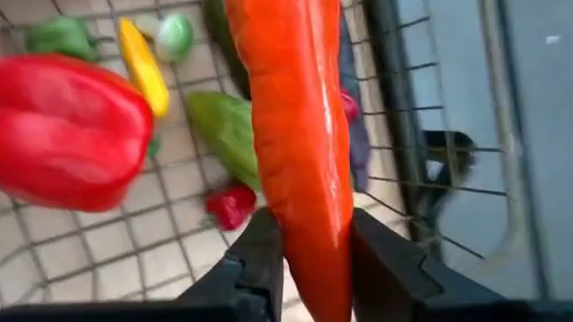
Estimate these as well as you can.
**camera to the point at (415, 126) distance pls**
0.299 m

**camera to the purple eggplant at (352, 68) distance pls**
0.250 m

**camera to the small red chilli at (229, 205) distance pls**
0.236 m

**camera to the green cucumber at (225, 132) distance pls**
0.217 m

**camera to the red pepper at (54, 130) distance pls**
0.155 m

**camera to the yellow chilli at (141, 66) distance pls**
0.220 m

